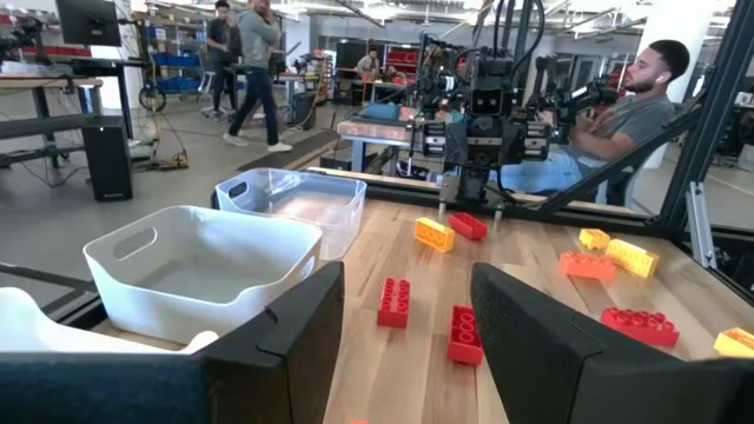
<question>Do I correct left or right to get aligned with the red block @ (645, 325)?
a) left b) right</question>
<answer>b) right</answer>
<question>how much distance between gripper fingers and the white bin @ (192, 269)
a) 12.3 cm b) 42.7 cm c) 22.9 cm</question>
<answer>b) 42.7 cm</answer>
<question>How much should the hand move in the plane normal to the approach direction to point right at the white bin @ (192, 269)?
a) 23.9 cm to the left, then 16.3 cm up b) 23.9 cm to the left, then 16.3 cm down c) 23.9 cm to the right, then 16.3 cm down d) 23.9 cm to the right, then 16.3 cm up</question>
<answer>b) 23.9 cm to the left, then 16.3 cm down</answer>
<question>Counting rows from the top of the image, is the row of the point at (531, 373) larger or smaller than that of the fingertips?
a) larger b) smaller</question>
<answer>a) larger</answer>
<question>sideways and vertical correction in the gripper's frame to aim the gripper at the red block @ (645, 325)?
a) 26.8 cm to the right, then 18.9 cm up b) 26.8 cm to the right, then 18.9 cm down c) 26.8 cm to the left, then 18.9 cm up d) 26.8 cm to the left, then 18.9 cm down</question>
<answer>b) 26.8 cm to the right, then 18.9 cm down</answer>
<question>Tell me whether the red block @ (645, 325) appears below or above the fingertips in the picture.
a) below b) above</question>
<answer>a) below</answer>
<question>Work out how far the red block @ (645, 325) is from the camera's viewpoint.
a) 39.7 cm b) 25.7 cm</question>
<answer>a) 39.7 cm</answer>
